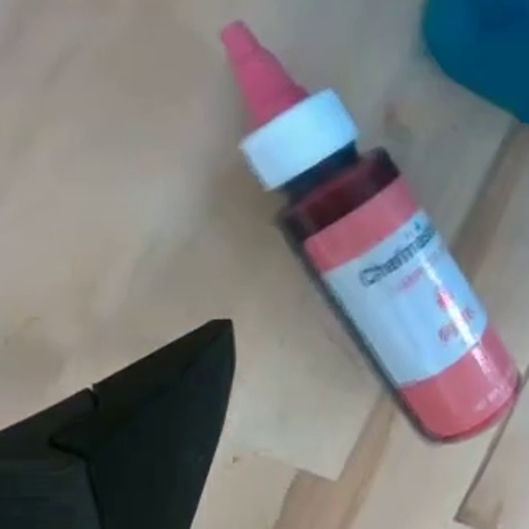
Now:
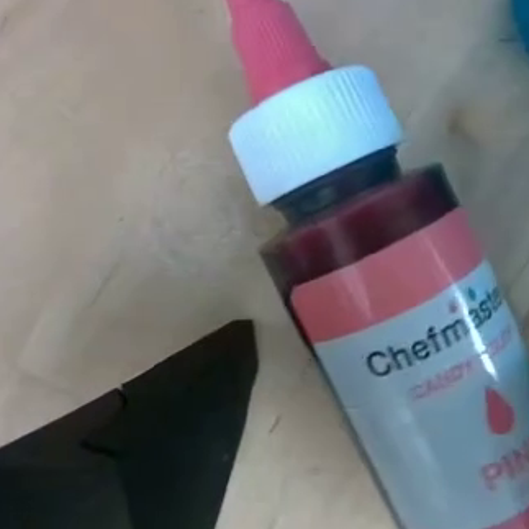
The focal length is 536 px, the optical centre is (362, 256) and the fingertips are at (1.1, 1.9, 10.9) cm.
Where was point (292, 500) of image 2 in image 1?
[305, 389]
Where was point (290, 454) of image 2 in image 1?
[301, 358]
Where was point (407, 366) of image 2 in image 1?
[383, 276]
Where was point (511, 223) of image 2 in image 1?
[436, 183]
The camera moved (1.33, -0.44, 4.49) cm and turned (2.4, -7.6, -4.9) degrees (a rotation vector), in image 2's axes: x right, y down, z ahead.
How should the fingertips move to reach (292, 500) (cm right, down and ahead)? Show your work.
Match in image 1: (305, 389)
Lens distortion: small
With the camera's turn undone = (305, 389) rotated by (-2.4, 7.6, 4.9) degrees = (364, 410)
Shift in y = 410 - 500 = -90 px
Pixels from centre = 410 - 256 = 154 px
Depth = (focal length · move down - pixels from centre · move ahead) / shift = (536 · (-0.44) - 154 · 4.49) / (-90) = (-235.84 - 691.46) / (-90) = -927.3 / (-90) = 10.3 cm
Right of the camera = (x - centre x) · depth / focal length = (292 - 362) · 10.3 / 536 = -1.3 cm
Down from the camera = (y - centre y) · depth / focal length = (500 - 256) · 10.3 / 536 = 4.7 cm
Offset = (right, down, depth) - fingertips = (-1.3, 4.7, 10.3) - (1.1, 1.9, 10.9) = (-2.4, 2.8, -0.6) cm
Is that point where the fingertips would close? no
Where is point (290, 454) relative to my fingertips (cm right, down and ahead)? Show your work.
Match in image 1: (301, 358)
Lens distortion: small
With the camera's turn undone = (301, 358) rotated by (-2.4, 7.6, 4.9) degrees = (363, 378)
Shift in y = 378 - 454 = -76 px
Pixels from centre = 378 - 256 = 122 px
Depth = (focal length · move down - pixels from centre · move ahead) / shift = (536 · (-0.44) - 122 · 4.49) / (-76) = (-235.84 - 547.78) / (-76) = -783.62 / (-76) = 10.3 cm
Right of the camera = (x - centre x) · depth / focal length = (290 - 362) · 10.3 / 536 = -1.4 cm
Down from the camera = (y - centre y) · depth / focal length = (454 - 256) · 10.3 / 536 = 3.8 cm
Offset = (right, down, depth) - fingertips = (-1.4, 3.8, 10.3) - (1.1, 1.9, 10.9) = (-2.5, 1.9, -0.6) cm
Is that point where the fingertips would close? maybe
